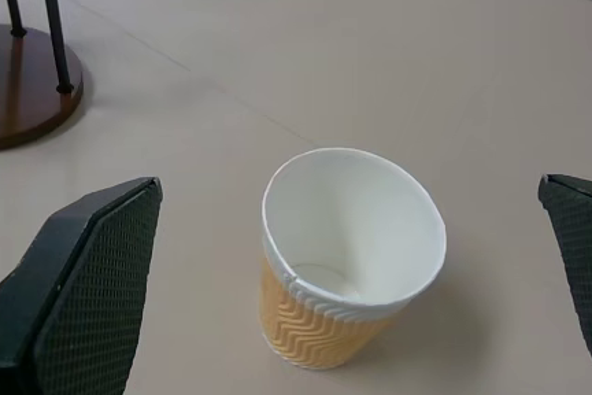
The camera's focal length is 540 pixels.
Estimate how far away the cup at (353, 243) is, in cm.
24.0
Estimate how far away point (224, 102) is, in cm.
37.3
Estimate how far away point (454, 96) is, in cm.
42.5
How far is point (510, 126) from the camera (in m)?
0.413
